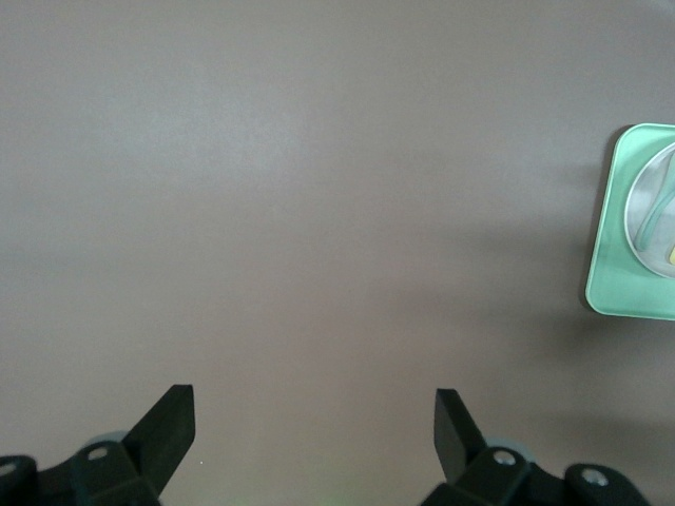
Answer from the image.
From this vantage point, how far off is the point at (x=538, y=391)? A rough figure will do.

621 mm or so.

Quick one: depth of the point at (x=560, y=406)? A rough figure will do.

Depth: 624 mm.

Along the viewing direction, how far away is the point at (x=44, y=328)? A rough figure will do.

It's about 632 mm away.

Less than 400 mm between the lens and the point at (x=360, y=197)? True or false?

False

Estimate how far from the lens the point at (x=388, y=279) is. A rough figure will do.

It's roughly 598 mm from the lens.

